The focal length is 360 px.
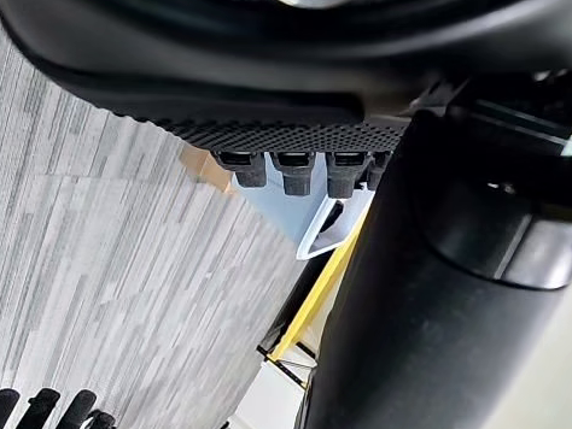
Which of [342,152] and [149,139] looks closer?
[342,152]

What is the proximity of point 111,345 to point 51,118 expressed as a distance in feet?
2.815

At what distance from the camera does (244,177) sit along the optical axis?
0.182 m

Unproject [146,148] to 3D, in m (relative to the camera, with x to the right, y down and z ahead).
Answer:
(-0.340, -0.161, 0.958)

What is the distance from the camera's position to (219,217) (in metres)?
1.392

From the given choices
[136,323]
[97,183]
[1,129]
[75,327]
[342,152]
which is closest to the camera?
[342,152]

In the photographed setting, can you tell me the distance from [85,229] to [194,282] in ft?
2.050

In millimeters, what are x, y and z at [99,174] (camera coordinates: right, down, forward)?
(-422, -91, 901)

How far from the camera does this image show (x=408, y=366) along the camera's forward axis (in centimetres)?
6.2

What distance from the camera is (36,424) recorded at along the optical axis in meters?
0.304

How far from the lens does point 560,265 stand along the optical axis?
0.052m

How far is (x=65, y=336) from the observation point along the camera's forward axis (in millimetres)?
1119

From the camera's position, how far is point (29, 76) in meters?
0.677

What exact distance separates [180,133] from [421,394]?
89mm

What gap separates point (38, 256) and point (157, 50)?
100.6 centimetres

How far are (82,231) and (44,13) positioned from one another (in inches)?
39.85

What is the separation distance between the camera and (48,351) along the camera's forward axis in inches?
43.34

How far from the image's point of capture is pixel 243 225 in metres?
1.577

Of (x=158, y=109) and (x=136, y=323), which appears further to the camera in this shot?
(x=136, y=323)

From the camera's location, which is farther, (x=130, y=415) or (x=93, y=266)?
(x=130, y=415)

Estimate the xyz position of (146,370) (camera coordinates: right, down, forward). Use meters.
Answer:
(-0.575, 0.655, 1.610)

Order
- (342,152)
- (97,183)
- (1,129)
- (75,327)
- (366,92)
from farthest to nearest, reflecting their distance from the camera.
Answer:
(75,327) > (97,183) > (1,129) > (342,152) > (366,92)

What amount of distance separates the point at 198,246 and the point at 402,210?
1380mm
